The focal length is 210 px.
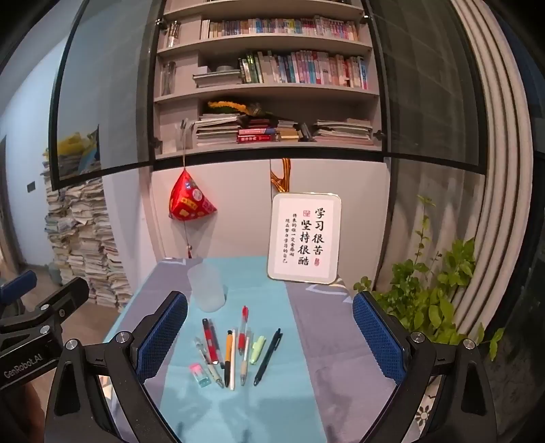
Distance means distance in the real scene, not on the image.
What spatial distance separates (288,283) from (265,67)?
94.0 cm

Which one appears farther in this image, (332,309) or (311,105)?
(311,105)

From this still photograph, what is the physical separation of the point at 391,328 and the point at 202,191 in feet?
2.77

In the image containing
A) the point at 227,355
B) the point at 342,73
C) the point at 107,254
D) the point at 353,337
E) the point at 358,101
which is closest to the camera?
the point at 227,355

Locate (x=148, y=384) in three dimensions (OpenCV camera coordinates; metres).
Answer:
(-0.216, 0.267, 0.248)

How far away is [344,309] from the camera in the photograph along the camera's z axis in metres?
0.44

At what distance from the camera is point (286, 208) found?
57.6cm

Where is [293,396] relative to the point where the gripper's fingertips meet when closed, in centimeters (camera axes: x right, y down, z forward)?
(3.4, 22.0, 12.5)

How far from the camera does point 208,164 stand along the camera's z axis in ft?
2.57

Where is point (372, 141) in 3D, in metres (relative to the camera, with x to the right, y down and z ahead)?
(0.486, -0.436, 0.858)

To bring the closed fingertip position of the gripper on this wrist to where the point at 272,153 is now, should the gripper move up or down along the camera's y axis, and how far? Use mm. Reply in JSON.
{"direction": "up", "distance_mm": 353}

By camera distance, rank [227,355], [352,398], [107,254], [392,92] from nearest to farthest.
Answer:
[352,398] < [227,355] < [392,92] < [107,254]

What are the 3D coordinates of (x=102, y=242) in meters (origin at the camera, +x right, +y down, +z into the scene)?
(-0.972, 0.056, 0.920)

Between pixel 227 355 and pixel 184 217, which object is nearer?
pixel 227 355

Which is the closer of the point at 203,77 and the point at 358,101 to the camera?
the point at 203,77

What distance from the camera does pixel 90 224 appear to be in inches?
34.48

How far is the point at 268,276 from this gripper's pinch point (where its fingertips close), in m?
0.47

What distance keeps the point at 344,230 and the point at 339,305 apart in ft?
1.70

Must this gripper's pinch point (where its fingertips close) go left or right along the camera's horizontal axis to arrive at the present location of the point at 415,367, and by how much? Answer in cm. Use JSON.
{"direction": "right", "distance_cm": 4.8}

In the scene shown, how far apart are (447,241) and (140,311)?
976 mm

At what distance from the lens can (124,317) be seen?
15.66 inches

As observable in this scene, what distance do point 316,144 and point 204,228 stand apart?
23.33 inches

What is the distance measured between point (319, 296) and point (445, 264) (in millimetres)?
517

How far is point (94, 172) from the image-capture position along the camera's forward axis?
44.1 centimetres

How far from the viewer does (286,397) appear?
25.3 cm

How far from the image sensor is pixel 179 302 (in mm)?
96

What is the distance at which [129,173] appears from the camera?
2.324ft
